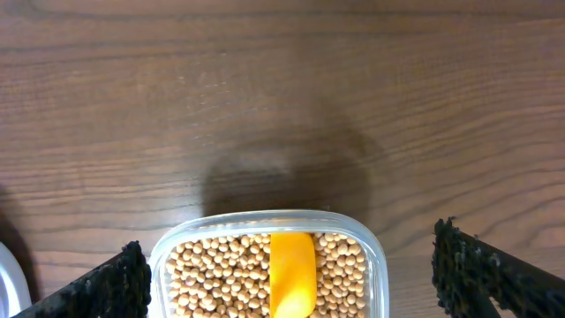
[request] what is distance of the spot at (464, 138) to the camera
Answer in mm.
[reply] Approximately 243 millimeters
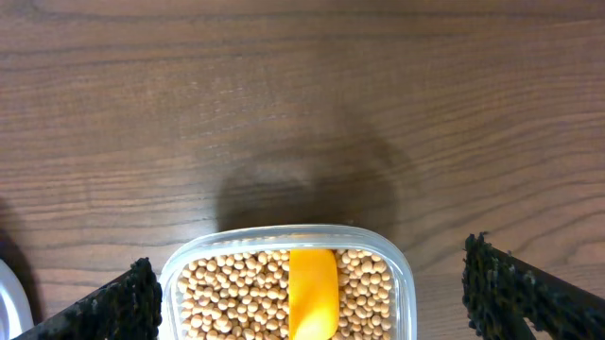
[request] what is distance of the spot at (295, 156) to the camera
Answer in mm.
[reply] Approximately 246 millimeters
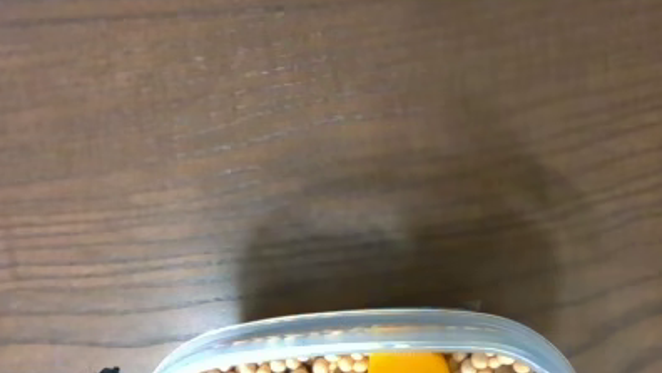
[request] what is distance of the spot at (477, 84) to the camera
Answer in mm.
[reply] Approximately 233 millimeters
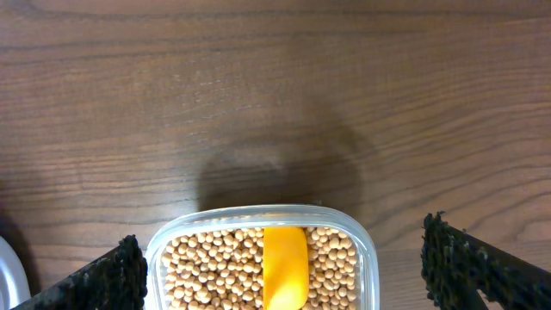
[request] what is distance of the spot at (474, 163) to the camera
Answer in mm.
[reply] Approximately 246 millimeters
